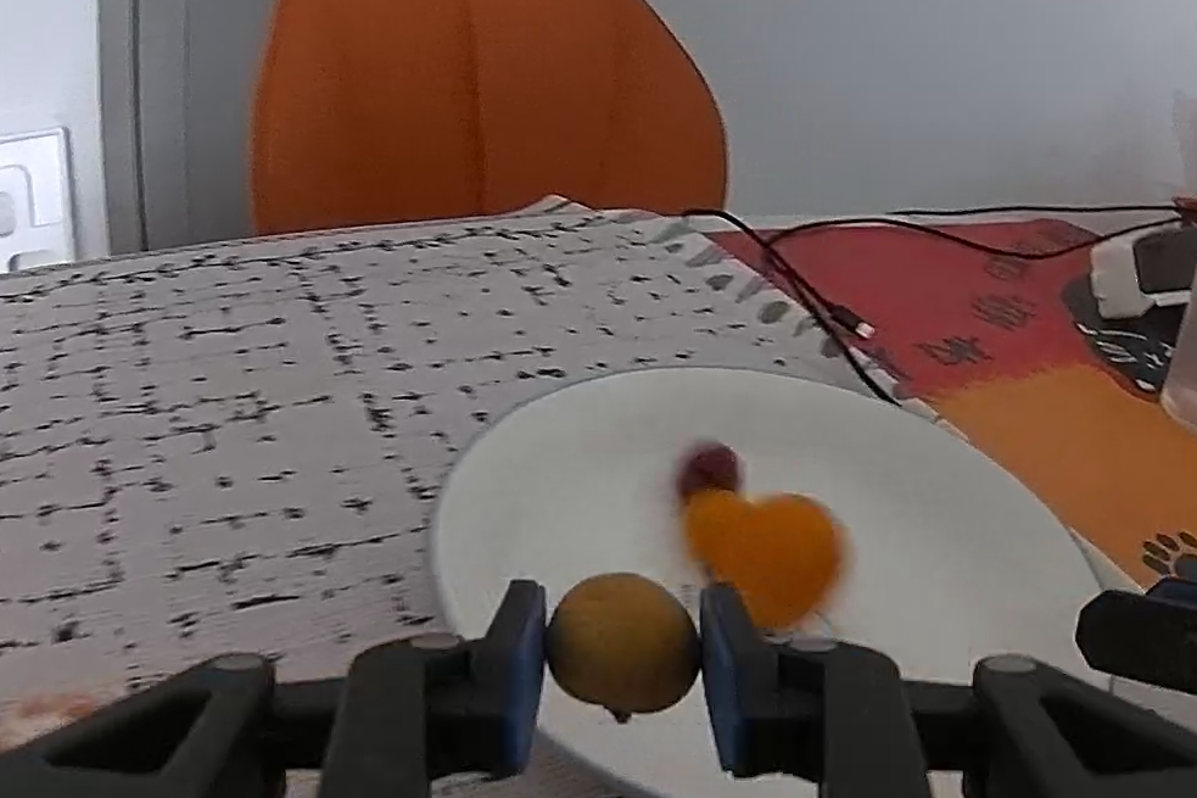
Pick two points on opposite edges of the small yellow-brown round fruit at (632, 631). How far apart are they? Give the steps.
True size ≈ 2.1 cm
Edge pixels: (595, 706), (656, 584)
Size in the image = √((656 - 595)² + (706 - 584)²) = 136 px
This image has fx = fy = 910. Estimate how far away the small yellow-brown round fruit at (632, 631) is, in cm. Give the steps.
Distance from the camera = focal length × true size / size in the image = 910 × 2.1 / 136 = 14.1 cm
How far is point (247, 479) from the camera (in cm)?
30.0
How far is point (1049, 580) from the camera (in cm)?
26.7
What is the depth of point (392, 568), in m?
0.278
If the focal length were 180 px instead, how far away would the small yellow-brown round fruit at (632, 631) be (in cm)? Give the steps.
Distance from the camera = focal length × true size / size in the image = 180 × 2.1 / 136 = 2.8 cm
